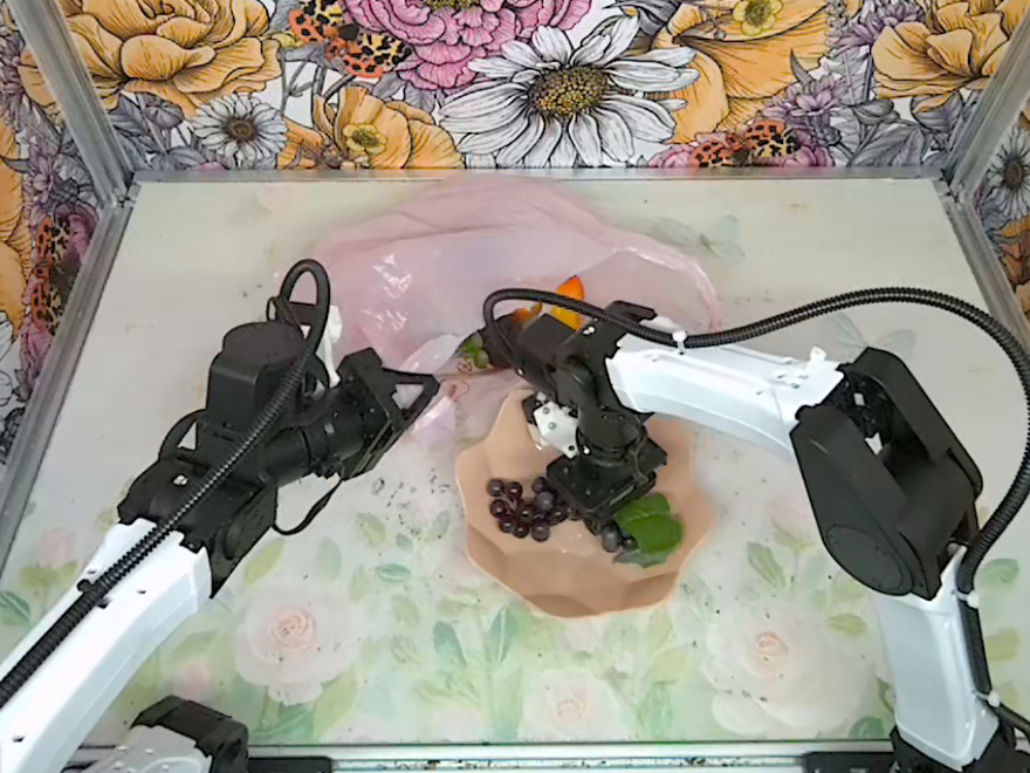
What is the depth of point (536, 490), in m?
0.889
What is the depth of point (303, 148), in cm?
125.9
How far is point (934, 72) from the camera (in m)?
1.165
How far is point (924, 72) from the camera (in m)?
1.163
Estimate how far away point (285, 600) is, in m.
0.868
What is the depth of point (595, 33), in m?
1.118
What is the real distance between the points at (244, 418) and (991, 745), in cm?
58.7
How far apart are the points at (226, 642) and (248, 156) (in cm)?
67.2
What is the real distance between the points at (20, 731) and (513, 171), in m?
0.960
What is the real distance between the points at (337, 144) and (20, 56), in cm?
40.1
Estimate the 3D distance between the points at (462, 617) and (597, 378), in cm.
31.2
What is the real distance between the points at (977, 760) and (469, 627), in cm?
42.9
